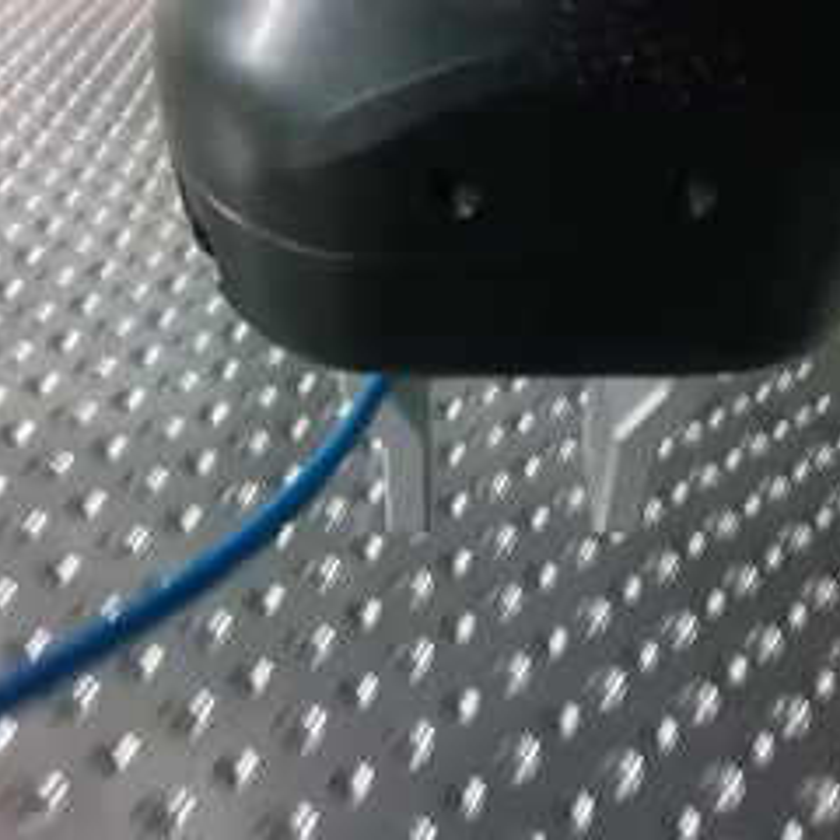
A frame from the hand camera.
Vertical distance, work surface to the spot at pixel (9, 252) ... 0.0 cm.
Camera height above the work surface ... 15.1 cm.
